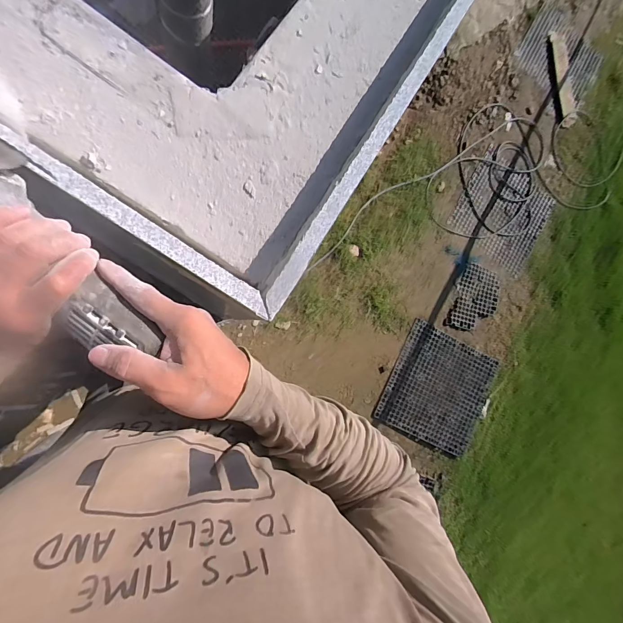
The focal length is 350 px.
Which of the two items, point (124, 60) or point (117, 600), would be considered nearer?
point (117, 600)

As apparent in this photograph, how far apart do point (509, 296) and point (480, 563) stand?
4.303 feet

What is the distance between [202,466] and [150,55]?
1.315 ft

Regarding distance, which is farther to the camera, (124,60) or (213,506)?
(124,60)

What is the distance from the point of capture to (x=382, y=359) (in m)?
1.54

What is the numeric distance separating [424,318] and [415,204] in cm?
50.6

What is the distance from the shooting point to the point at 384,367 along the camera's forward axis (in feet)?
5.07

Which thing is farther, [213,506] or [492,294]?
[492,294]

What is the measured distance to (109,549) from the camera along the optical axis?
0.19 meters

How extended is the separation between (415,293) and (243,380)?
1.39 m

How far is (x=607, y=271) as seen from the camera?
1515 mm

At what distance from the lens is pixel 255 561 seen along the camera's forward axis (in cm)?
19.8

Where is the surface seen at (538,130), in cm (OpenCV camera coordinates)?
(106.8, -85.2, 164.6)

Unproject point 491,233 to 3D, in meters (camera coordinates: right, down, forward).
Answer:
(0.834, -0.360, 1.615)

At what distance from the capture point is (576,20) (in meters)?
1.67

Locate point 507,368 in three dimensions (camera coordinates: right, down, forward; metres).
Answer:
(0.908, 0.265, 1.618)

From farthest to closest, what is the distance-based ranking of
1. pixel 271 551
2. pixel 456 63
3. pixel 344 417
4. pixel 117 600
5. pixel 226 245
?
pixel 456 63
pixel 226 245
pixel 344 417
pixel 271 551
pixel 117 600

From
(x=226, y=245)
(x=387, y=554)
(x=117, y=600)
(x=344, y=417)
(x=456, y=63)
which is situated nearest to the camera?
(x=117, y=600)

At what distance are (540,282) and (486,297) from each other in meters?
0.27

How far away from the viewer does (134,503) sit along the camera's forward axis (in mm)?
215

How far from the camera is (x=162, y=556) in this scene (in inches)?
7.42

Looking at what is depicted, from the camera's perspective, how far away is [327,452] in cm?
32.2

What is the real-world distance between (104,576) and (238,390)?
0.13m
